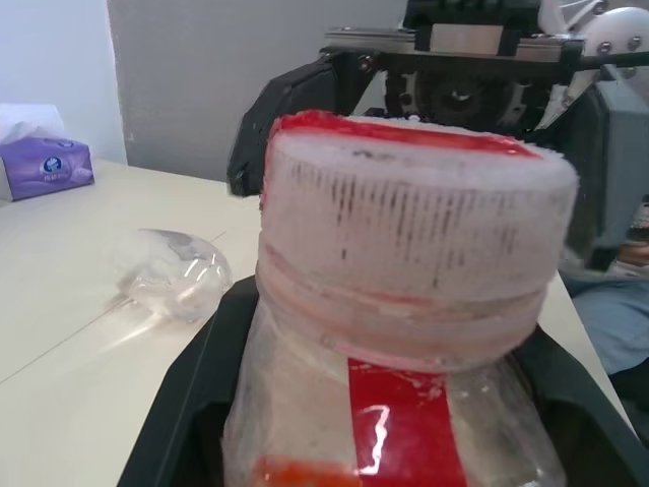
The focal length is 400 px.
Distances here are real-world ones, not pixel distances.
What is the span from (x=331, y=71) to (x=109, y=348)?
0.254 metres

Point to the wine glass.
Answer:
(171, 274)

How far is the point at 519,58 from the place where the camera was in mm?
118

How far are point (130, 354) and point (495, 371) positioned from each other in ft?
0.904

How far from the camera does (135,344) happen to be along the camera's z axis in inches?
11.39

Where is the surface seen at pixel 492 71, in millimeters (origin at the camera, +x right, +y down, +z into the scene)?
(52, -53, 123)

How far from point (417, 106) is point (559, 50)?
4.4cm

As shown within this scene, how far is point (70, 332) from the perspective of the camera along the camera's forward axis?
0.969 feet

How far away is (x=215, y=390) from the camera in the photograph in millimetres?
61

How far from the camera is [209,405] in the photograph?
0.060m

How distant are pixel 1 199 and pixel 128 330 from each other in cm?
36.1

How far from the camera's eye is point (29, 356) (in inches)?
10.70

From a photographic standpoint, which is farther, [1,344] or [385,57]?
[1,344]

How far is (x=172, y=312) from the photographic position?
30.5cm

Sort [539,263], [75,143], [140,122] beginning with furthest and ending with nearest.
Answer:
[140,122]
[75,143]
[539,263]

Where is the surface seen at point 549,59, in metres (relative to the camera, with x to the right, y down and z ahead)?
(0.065, -0.053, 0.115)

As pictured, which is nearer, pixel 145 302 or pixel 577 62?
pixel 577 62

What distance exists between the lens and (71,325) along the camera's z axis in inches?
11.90
